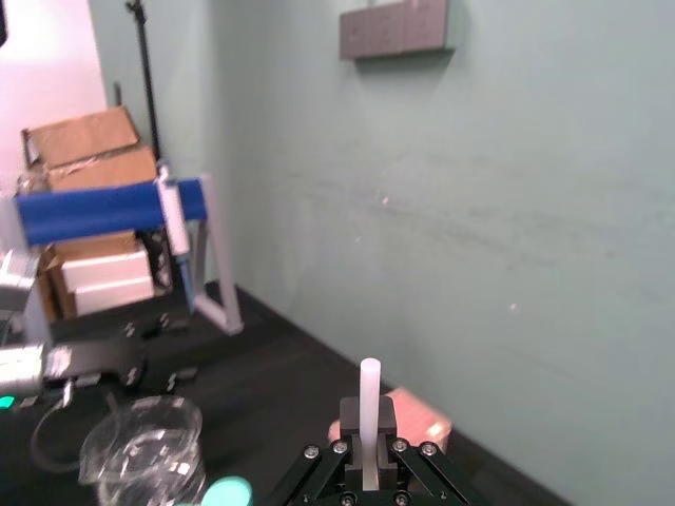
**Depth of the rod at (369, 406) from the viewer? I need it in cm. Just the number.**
15

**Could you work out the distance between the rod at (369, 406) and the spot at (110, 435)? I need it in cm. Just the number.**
34

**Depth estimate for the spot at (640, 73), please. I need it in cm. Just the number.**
54

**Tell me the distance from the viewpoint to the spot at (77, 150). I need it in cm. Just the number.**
164

